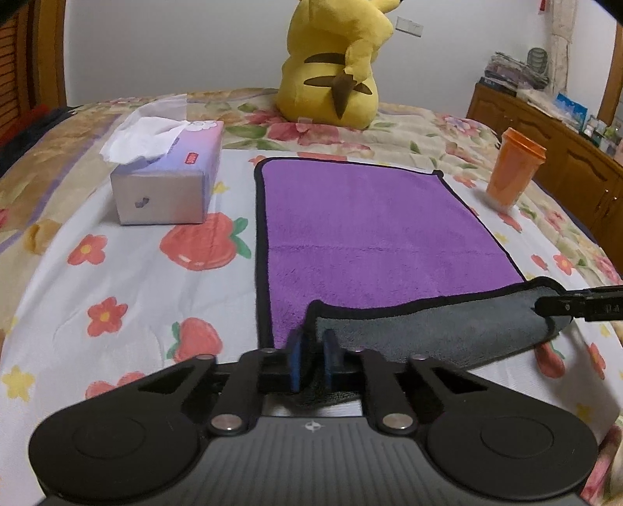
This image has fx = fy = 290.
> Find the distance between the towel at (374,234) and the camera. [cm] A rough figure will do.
I'd say 28 centimetres.
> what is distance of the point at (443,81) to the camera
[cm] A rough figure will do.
Maybe 143 centimetres.
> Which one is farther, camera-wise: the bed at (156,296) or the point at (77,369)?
The bed at (156,296) is deeper.
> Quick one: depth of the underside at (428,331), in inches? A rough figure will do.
That's 7 inches.
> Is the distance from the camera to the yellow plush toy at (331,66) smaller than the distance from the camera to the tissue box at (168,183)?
no
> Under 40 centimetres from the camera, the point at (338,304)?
yes
